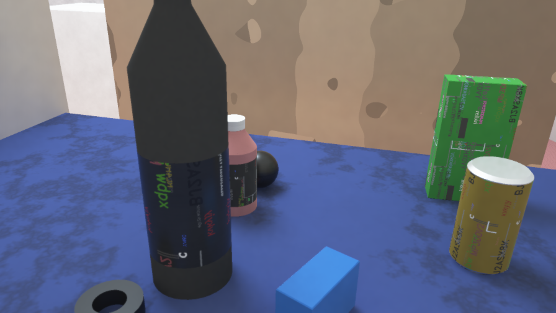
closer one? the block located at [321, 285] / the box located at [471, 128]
the block
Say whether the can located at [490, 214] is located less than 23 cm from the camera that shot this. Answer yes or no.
no
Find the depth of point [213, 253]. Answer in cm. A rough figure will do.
43 cm
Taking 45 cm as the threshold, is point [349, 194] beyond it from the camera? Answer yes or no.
yes
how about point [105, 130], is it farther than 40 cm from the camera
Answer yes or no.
yes
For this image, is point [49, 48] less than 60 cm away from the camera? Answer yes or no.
no
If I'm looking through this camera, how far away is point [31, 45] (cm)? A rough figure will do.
88 cm
